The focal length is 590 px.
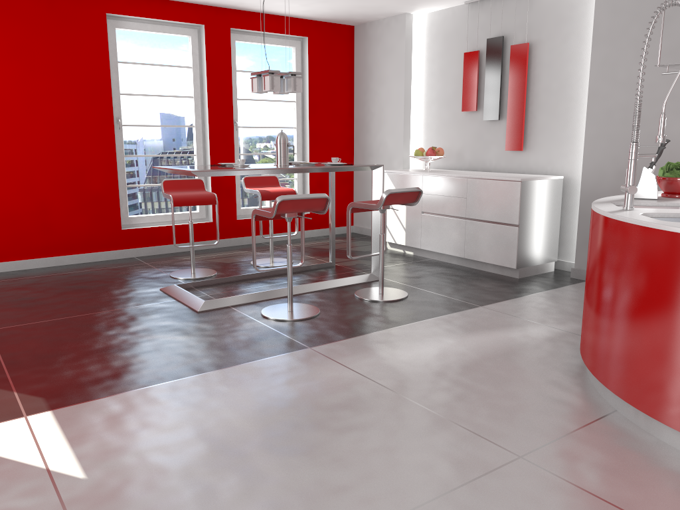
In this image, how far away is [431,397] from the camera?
2805 mm

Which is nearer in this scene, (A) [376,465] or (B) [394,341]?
(A) [376,465]

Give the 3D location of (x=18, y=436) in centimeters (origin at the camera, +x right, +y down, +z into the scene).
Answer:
(-133, 75, 244)

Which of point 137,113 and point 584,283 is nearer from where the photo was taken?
point 584,283

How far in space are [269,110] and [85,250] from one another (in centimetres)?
262

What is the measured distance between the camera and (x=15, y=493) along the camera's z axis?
80.6 inches

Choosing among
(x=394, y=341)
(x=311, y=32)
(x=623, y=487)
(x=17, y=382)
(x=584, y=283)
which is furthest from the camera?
(x=311, y=32)

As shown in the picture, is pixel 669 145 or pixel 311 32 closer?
pixel 669 145

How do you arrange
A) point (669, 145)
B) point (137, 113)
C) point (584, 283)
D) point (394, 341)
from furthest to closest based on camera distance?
1. point (137, 113)
2. point (584, 283)
3. point (669, 145)
4. point (394, 341)

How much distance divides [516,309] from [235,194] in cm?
367

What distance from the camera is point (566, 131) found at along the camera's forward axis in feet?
17.6

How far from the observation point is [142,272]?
17.9 feet

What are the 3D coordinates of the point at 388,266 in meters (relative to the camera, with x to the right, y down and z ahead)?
(0.47, 0.11, 5.71)

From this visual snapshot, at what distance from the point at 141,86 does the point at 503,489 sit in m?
5.43

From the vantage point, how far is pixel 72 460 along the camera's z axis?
225 cm

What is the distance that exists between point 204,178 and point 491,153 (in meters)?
3.14

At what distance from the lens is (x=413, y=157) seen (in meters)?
6.21

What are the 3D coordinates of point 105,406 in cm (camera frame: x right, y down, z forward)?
(-108, 70, 272)

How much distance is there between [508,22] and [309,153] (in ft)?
8.88

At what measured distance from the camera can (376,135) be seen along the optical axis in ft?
23.7

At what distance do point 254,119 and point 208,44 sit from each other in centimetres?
98

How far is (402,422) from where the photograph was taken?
2.56 meters

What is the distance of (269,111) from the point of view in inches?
274
